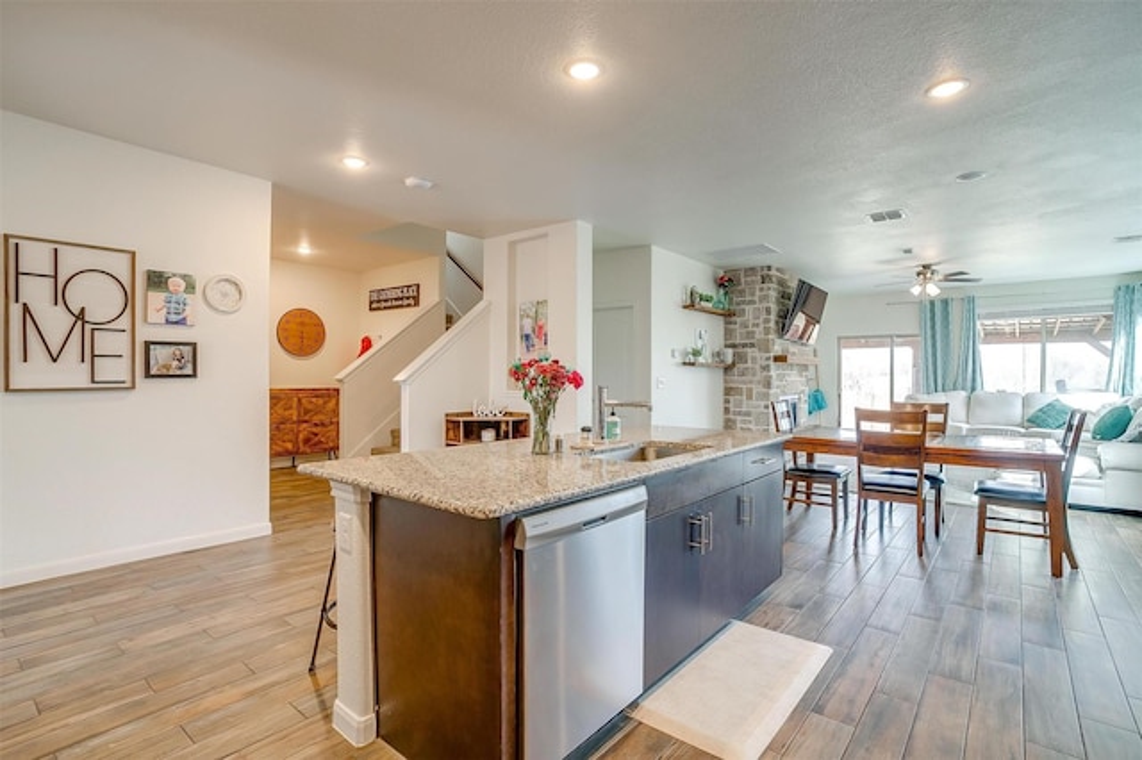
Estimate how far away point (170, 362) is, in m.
3.54
